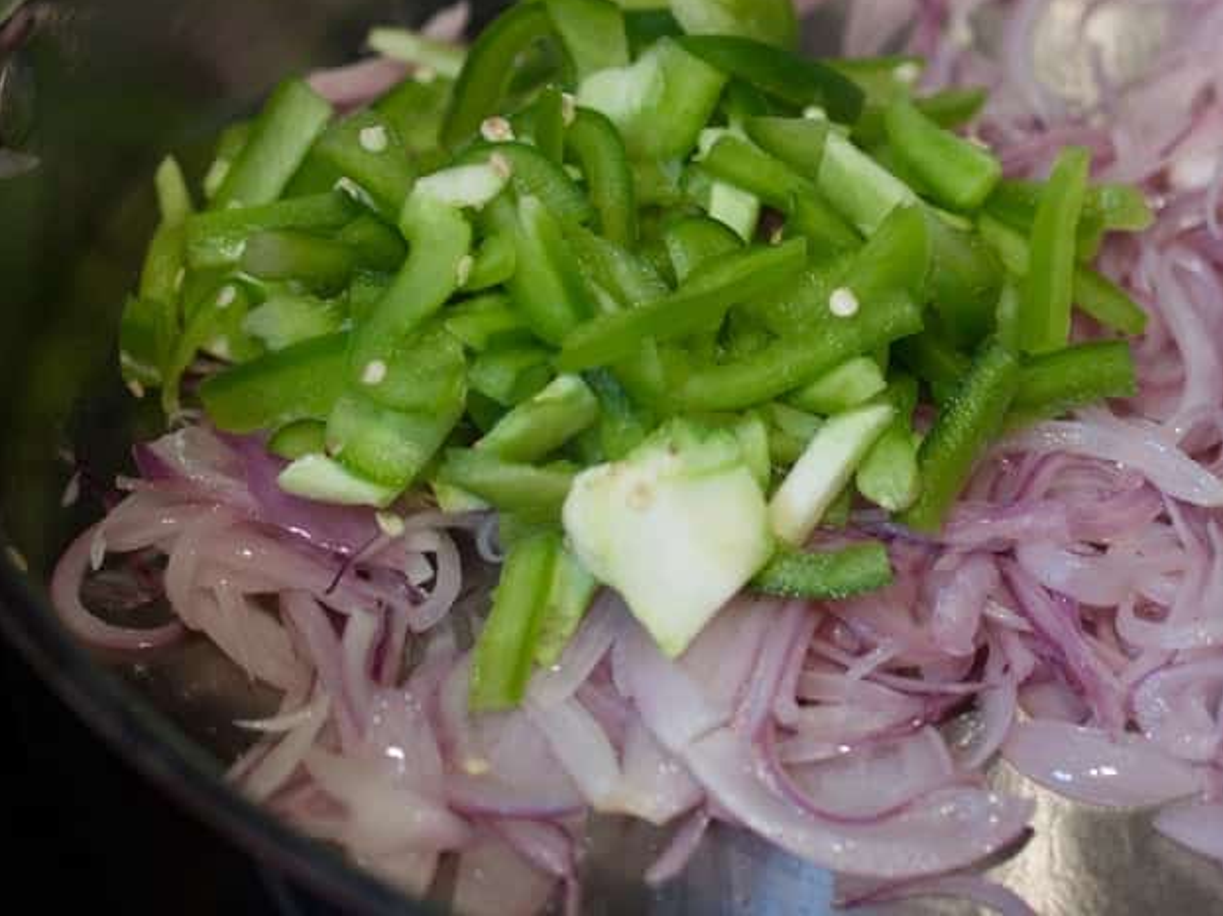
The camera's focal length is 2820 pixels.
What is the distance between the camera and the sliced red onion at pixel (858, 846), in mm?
343 mm
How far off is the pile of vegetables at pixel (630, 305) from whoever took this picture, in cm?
36.4 cm
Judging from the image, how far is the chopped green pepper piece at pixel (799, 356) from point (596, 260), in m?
0.031 m
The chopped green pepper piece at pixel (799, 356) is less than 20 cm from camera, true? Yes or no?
No
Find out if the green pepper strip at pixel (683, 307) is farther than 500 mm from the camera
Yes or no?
No
